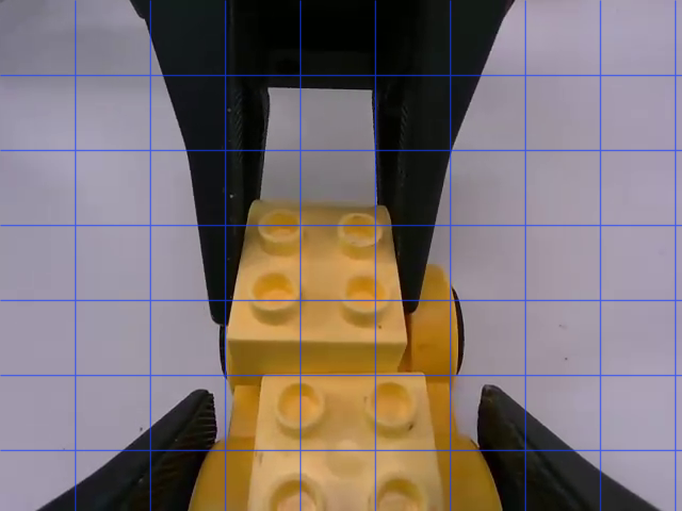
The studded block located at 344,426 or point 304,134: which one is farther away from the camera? point 304,134
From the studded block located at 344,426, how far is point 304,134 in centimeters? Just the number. 15.8
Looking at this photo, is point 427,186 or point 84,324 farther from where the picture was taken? point 84,324
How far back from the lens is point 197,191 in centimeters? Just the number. 7.8
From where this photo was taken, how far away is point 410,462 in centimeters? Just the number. 6.8
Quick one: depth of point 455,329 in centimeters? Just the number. 9.7
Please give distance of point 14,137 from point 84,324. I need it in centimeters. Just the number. 12.8
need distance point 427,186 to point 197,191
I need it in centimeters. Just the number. 4.4
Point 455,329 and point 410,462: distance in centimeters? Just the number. 3.7
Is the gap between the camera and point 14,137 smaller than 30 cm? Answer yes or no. Yes.
